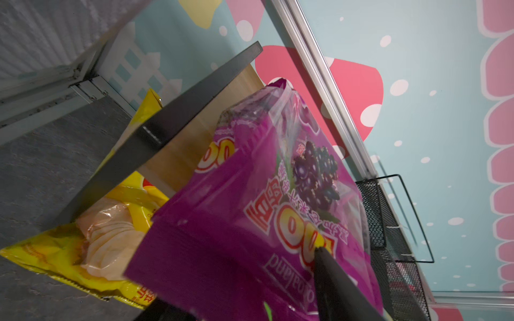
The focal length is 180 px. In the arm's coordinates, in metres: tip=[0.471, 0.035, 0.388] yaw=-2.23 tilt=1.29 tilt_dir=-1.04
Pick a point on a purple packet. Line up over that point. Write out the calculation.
Purple packet: pixel (268, 202)
Spot straight below the gripper: (120, 278)
Offset right in the image ≈ -0.021 m (as if seen from straight overhead; perspective puts the point's pixel right of the landing spot)
Offset up in the image ≈ 0.017 m
Image right, in the arm's axes = (cos(yaw), sin(yaw)) = (cos(-2.23), sin(-2.23)) = (-0.612, -0.790)
Image up, in the arm's axes = (-sin(yaw), cos(yaw)) = (0.790, -0.612)
Move = offset right * image right + offset up * image up = -0.021 * (-0.612, -0.790) + 0.017 * (0.790, -0.612) = (0.026, 0.006) m
Goal = tip + move = (0.471, 0.035) + (0.026, 0.006) = (0.497, 0.041) m
Distance to move = sqrt(0.026^2 + 0.006^2) = 0.027 m
Lined up already (within 0.02 m)? 0.027 >= 0.02, so no
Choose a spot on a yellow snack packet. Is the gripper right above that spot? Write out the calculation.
Yellow snack packet: pixel (49, 254)
Spot straight below the gripper: (120, 278)
Offset right in the image ≈ -0.059 m
Offset up in the image ≈ 0.012 m
Image right, in the arm's axes = (cos(yaw), sin(yaw)) = (cos(-2.23), sin(-2.23)) = (-0.612, -0.790)
Image up, in the arm's axes = (-sin(yaw), cos(yaw)) = (0.790, -0.612)
Move = offset right * image right + offset up * image up = -0.059 * (-0.612, -0.790) + 0.012 * (0.790, -0.612) = (0.046, 0.039) m
Goal = tip + move = (0.471, 0.035) + (0.046, 0.039) = (0.517, 0.074) m
Distance to move = sqrt(0.046^2 + 0.039^2) = 0.060 m
Lined up (within 0.02 m)? 0.060 >= 0.02, so no
